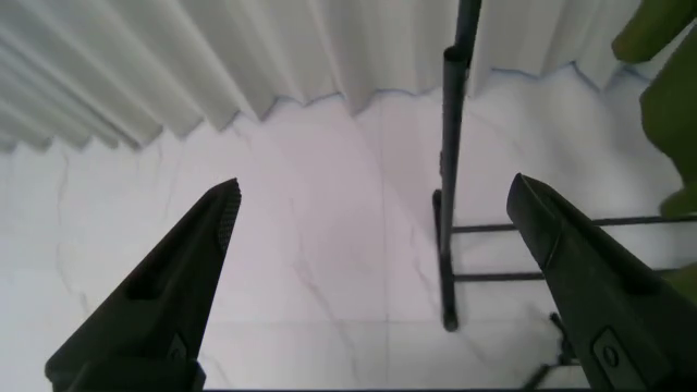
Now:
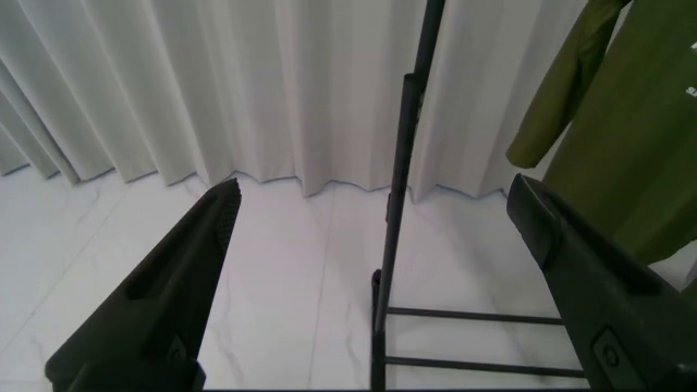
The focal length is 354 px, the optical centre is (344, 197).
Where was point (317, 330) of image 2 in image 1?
[386, 256]
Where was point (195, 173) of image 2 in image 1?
[240, 112]
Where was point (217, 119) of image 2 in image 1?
[242, 57]
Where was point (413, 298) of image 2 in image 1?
[476, 213]
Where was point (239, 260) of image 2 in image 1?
[301, 198]
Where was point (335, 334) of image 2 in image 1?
[404, 258]
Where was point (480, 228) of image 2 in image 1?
[548, 120]
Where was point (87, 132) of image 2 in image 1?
[127, 98]
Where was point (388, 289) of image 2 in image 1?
[449, 227]
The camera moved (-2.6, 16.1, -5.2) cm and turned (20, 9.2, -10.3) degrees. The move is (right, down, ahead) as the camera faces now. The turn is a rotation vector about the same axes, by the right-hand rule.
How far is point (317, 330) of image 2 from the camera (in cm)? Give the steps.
Same point in image 1: (386, 256)
Lens distortion: small
Without the rotation = (386, 256) rotated by (-20, -9.2, 10.3) degrees = (306, 398)
Shift in y = 398 - 330 = 68 px
Pixels from centre = 398 - 197 = 201 px
Depth = (focal length · move down - pixels from centre · move ahead) / shift = (354 · 16.1 - 201 · (-5.2)) / 68 = (5699.4 - (-1045.2)) / 68 = 6744.6 / 68 = 99.2 cm
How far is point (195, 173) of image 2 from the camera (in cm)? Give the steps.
Same point in image 1: (240, 112)
Lens distortion: small
Without the rotation = (240, 112) rotated by (-20, -9.2, 10.3) degrees = (185, 213)
Shift in y = 213 - 173 = 40 px
Pixels from centre = 213 - 197 = 16 px
Depth = (focal length · move down - pixels from centre · move ahead) / shift = (354 · 16.1 - 16 · (-5.2)) / 40 = (5699.4 - (-83.2)) / 40 = 5782.6 / 40 = 144.6 cm
